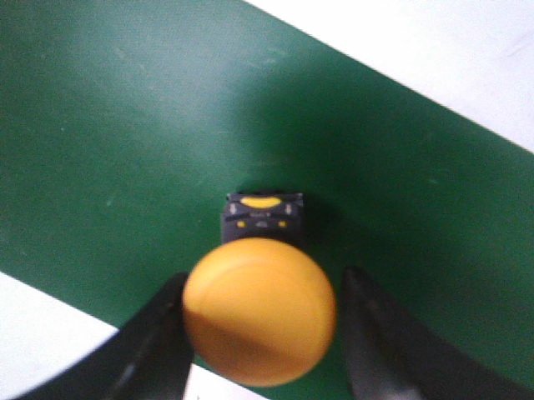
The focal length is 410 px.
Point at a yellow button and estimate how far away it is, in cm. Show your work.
Pixel: (253, 202)
Edges: (240, 202), (280, 202)
Size in the image = 280 - 240 = 40 px
Actual size ~ 1.2 cm
Depth = focal length * actual size / size in the image = 410 * 1.2 / 40 = 12.3 cm
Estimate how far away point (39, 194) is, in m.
0.17
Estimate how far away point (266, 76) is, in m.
0.16
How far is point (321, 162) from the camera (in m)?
0.17
